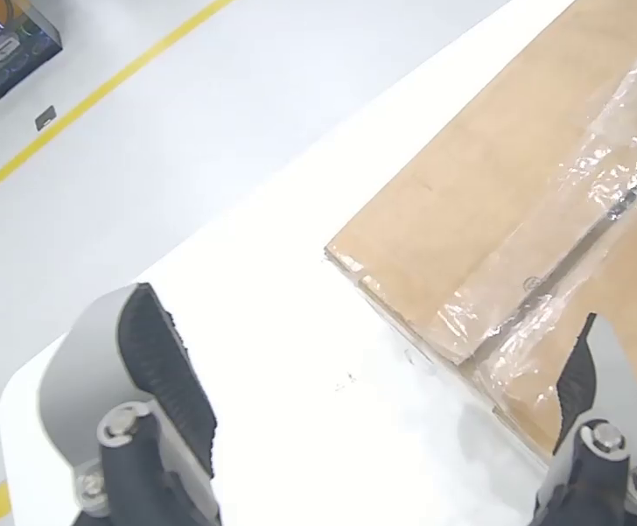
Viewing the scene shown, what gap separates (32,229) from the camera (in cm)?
179.2

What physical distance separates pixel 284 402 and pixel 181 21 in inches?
86.66

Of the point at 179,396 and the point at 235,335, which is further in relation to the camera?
the point at 235,335

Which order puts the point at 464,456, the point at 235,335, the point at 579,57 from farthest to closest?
the point at 235,335 > the point at 464,456 > the point at 579,57

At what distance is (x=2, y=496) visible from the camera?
4.208ft

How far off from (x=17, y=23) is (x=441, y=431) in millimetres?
2856

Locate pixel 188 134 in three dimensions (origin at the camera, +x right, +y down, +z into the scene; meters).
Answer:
(-0.489, -0.486, 1.693)

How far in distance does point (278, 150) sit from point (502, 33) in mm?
1043

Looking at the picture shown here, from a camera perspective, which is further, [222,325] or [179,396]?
[222,325]

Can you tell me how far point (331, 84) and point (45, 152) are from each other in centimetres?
135.0

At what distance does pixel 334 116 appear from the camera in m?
1.449

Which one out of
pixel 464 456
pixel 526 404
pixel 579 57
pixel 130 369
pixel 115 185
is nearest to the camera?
pixel 130 369

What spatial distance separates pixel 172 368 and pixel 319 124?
1440 millimetres

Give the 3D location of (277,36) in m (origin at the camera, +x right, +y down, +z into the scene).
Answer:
(-0.161, -0.914, 1.775)

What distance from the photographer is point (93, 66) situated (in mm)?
2215

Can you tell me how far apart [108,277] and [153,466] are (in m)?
1.586

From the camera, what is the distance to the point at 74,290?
1540 mm

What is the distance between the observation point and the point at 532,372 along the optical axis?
0.184 metres

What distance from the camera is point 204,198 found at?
4.925 feet

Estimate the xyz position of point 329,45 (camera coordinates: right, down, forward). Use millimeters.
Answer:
(43, -819, 1630)

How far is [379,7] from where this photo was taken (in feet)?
5.346

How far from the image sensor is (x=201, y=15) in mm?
2063

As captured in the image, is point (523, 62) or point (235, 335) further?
point (235, 335)
